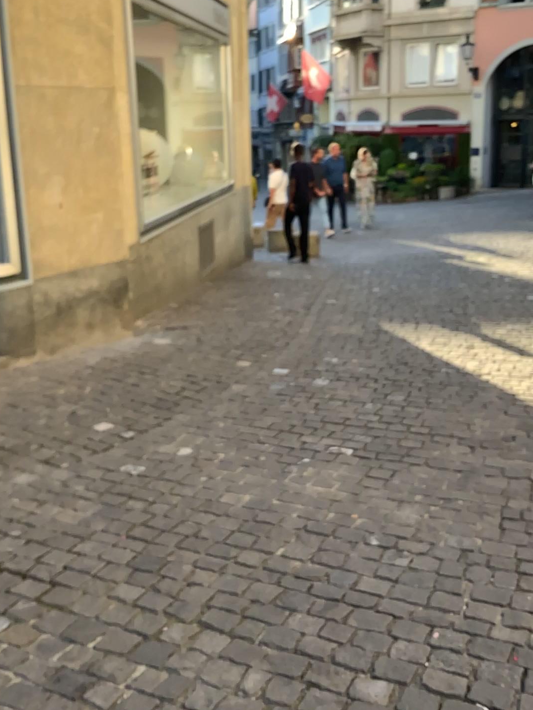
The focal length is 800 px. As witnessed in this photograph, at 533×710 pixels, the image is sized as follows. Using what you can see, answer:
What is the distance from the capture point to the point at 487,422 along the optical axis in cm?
403

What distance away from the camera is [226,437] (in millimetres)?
3811

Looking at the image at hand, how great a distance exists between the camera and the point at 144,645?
7.35 feet

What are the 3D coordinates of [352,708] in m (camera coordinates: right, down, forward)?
(0.21, 0.85, 2.00)

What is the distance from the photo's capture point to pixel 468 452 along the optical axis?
3648mm

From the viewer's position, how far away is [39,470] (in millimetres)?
3405

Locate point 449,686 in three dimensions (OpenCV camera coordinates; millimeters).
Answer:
(459, 830, 2082)

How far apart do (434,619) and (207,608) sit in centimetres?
66

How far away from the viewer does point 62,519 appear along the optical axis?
9.76 ft

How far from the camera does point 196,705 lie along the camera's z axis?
2014mm

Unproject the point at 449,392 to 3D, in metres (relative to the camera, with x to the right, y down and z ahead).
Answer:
(1.02, 0.21, 4.50)

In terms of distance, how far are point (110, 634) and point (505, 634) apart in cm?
110

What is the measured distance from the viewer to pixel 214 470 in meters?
3.42

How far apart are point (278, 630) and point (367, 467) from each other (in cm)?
127

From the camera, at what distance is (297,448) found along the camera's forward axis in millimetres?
3688

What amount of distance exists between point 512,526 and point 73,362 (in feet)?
9.72
